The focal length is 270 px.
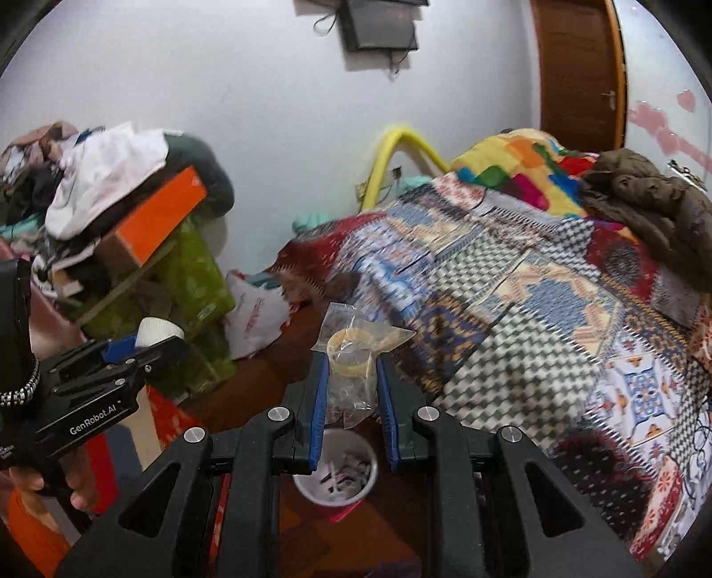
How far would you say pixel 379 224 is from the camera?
1.762ft

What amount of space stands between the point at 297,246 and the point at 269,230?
2.125 ft

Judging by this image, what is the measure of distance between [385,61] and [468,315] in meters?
1.310

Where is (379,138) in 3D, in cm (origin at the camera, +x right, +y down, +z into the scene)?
(16.4, -78.9, 122.2)

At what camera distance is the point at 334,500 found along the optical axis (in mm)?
573

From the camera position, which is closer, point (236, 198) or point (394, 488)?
point (394, 488)

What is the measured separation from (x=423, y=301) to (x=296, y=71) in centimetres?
105.7

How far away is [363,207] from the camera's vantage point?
1.299m

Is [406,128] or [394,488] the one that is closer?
[394,488]

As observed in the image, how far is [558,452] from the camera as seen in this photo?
9.54 inches

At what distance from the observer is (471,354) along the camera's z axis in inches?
14.20

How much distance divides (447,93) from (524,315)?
1579mm

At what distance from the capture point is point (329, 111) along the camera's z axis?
39.97 inches

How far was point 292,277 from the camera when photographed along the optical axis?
0.679 meters

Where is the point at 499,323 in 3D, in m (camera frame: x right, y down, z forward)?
(0.233, 0.044, 0.374)

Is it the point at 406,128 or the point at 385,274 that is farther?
the point at 406,128

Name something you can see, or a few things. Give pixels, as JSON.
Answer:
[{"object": "clear plastic bag", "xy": [352, 351]}]

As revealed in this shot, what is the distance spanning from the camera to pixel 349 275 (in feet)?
1.577
